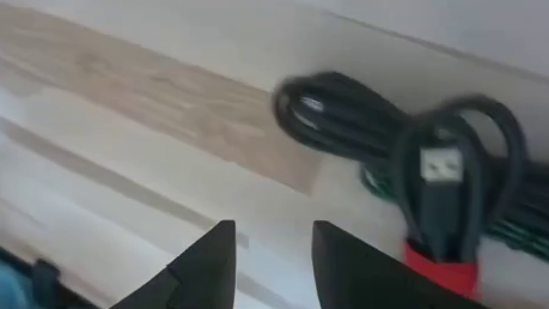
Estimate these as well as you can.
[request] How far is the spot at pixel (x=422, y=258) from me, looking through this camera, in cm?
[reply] approx. 15.7 cm
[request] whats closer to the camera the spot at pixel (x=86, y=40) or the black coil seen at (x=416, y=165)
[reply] the black coil seen at (x=416, y=165)
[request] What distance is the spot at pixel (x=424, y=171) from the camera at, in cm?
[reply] approx. 14.1 cm
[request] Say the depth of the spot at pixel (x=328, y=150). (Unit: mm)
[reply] approx. 177 mm
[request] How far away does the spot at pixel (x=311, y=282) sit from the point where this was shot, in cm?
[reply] approx. 23.0 cm
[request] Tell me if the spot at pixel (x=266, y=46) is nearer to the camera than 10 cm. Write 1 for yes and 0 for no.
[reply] 0
